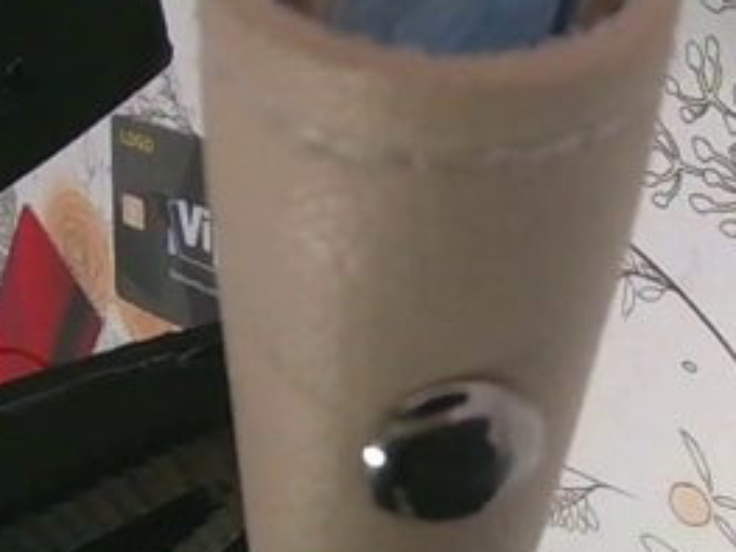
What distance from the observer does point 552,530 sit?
24.2cm

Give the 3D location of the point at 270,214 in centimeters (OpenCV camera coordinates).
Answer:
(-0.3, -0.2, 3.9)

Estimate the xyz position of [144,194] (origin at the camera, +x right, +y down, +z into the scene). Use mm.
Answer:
(-61, -22, 329)

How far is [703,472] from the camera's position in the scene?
21.3 cm

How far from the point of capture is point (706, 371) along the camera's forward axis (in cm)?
20.8

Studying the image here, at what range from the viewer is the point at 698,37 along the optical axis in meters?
0.20

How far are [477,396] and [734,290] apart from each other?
0.555 ft

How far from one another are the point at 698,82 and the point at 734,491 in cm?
7.1

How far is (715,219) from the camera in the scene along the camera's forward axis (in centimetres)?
20.1

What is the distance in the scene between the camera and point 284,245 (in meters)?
0.04

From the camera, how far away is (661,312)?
21.3cm

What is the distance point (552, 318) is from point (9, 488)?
49mm

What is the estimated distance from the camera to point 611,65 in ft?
0.12

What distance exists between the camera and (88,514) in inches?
3.40

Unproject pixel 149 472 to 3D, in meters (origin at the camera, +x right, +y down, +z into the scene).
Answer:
(-0.016, 0.014, 0.088)

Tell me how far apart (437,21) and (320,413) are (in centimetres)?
1.9
